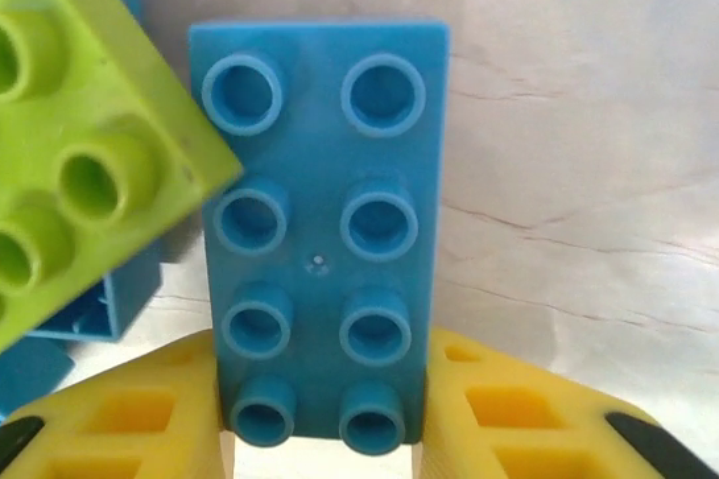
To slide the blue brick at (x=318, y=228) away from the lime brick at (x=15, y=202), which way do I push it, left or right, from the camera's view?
right
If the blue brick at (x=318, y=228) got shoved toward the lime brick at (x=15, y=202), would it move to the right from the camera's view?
no
